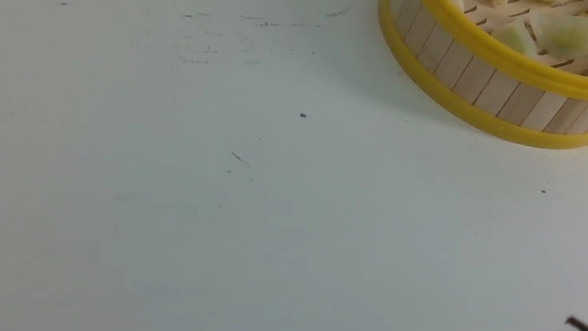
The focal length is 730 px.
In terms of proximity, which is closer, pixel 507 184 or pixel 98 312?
pixel 98 312

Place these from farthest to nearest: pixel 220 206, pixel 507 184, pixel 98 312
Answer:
1. pixel 507 184
2. pixel 220 206
3. pixel 98 312

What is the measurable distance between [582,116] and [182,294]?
31.5cm

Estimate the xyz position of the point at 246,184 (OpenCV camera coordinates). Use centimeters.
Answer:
(-2.9, 1.2, 43.5)

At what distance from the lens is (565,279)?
457 mm

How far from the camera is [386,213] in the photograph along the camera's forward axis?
45.1cm

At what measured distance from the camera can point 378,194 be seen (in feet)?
1.505

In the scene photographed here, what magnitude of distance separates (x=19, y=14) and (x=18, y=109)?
0.079 m

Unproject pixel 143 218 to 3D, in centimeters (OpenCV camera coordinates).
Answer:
(-8.2, 2.9, 40.1)

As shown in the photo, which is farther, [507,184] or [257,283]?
[507,184]

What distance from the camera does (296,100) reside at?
1.614 ft

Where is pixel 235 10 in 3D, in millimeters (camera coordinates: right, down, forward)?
(-42, -112, 533)

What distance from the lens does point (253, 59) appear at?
1.659 feet

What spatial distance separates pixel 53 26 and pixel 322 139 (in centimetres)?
18.5

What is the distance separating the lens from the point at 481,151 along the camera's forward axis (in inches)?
20.11

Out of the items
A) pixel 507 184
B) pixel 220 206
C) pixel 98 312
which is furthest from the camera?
pixel 507 184

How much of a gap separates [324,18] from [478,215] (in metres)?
0.193

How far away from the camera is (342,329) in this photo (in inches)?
15.31

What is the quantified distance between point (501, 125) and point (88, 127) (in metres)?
0.283

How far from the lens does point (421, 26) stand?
20.38 inches

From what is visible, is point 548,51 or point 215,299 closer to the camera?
point 215,299

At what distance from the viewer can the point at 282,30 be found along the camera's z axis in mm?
533

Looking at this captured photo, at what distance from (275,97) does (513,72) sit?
161 millimetres
